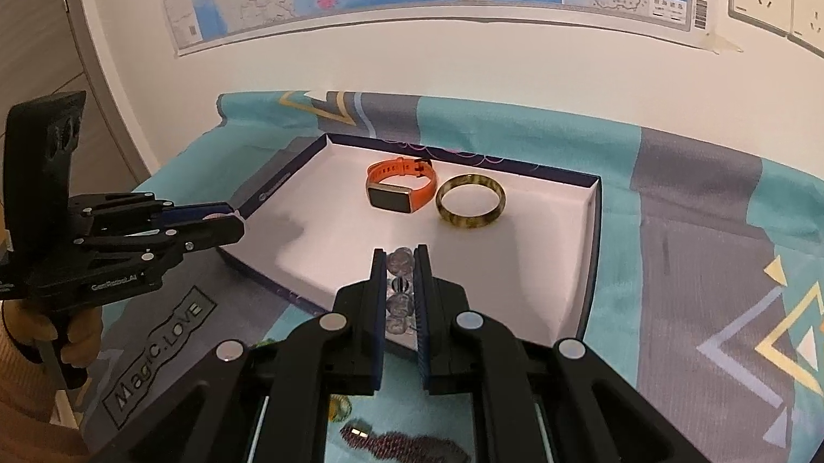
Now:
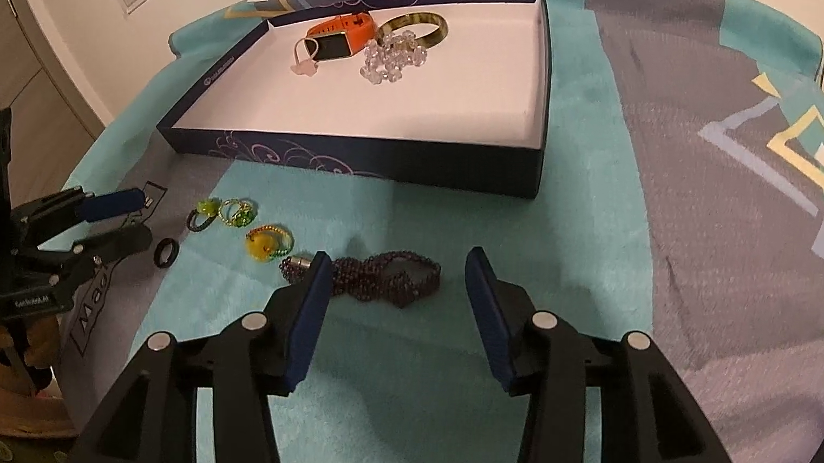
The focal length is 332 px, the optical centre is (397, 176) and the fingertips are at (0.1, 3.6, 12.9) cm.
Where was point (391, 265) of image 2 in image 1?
[434, 450]
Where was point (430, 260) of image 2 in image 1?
[464, 452]
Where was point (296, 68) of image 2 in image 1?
[352, 206]
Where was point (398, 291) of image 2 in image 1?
out of view
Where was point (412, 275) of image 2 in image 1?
[449, 461]
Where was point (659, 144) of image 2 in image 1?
[661, 358]
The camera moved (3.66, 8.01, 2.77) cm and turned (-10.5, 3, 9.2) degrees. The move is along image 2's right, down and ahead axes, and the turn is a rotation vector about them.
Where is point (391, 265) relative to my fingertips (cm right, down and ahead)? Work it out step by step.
Match in image 1: (434, 450)
Lens distortion: too large to triangulate
Depth by eye ≈ 13.3 cm
Right of the camera = (x - centre x) · depth / focal length = (391 - 397) · 13.3 / 332 = -0.2 cm
Down from the camera = (y - centre y) · depth / focal length = (265 - 176) · 13.3 / 332 = 3.6 cm
From the fingertips = (right, down, depth) - fingertips = (-0.2, 3.6, 13.3) - (0.1, 3.6, 12.9) = (-0.3, 0.0, 0.4) cm
Between the fingers? yes
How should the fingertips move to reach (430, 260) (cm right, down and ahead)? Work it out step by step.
Match in image 1: (464, 452)
Lens distortion: too large to triangulate
Depth by eye ≈ 13.0 cm
Right of the camera = (x - centre x) · depth / focal length = (430 - 397) · 13.0 / 332 = 1.3 cm
Down from the camera = (y - centre y) · depth / focal length = (260 - 176) · 13.0 / 332 = 3.3 cm
From the fingertips = (right, down, depth) - fingertips = (1.3, 3.3, 13.0) - (0.1, 3.6, 12.9) = (1.2, -0.3, 0.1) cm
Between the fingers? yes
